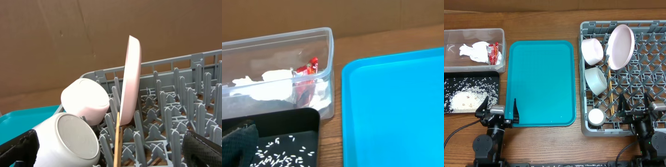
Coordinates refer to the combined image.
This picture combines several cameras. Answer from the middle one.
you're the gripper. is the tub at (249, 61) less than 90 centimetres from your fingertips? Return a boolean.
True

